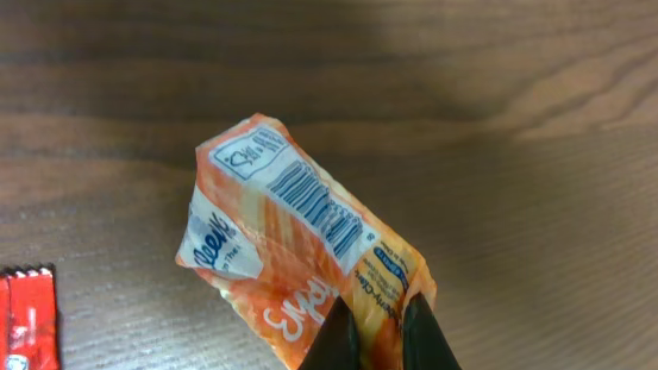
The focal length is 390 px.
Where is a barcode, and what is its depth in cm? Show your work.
Position in the image: (298, 186)
Edge pixels: (283, 171), (354, 243)
Size in the image = sqrt((354 - 283)**2 + (243 - 171)**2) = 101 px
Real size ~ 2.5 cm
Distance from the camera = focal length * real size / size in the image = 390 * 2.5 / 101 = 9.7 cm
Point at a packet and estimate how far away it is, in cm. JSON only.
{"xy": [287, 244], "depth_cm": 9.5}
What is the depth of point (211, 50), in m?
0.160
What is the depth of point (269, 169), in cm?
9.5
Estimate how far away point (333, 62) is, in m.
0.181
